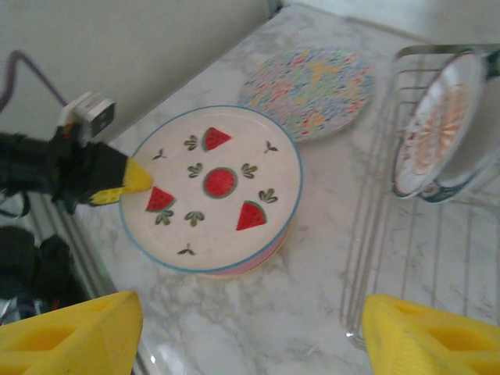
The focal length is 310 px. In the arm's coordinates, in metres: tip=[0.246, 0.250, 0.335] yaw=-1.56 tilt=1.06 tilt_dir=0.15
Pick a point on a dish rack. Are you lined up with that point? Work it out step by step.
Dish rack: at (420, 251)
Where the gripper would land if it went straight down: below the image
Offset right in the image ≈ 0.140 m
Offset up in the image ≈ 0.134 m
Image right, in the arm's axes = (cos(yaw), sin(yaw)) = (cos(-1.56), sin(-1.56)) = (0.011, -1.000)
Image up, in the arm's axes = (-sin(yaw), cos(yaw)) = (1.000, 0.011)
Move = offset right × image right + offset up × image up = 0.140 × (0.011, -1.000) + 0.134 × (1.000, 0.011) = (0.136, -0.139) m
Target = tip + move = (0.246, 0.250) + (0.136, -0.139) = (0.382, 0.111) m
Length of the move = √(0.136² + (-0.139)²) = 0.194 m
Lined up (within 0.02 m)? 0.194 ≥ 0.02, so no
